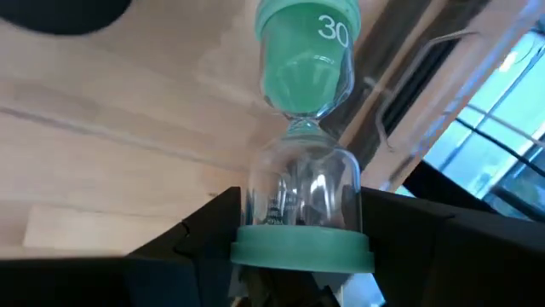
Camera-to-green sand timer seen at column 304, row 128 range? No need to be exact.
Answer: about 9 cm
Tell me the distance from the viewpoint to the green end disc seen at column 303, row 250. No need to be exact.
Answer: about 7 cm
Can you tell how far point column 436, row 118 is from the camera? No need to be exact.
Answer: about 30 cm
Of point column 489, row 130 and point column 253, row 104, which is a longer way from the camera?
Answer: point column 489, row 130
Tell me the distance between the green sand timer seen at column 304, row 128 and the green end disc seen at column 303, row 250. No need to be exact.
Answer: about 4 cm
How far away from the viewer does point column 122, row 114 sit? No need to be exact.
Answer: about 20 cm
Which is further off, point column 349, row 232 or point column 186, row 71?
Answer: point column 186, row 71
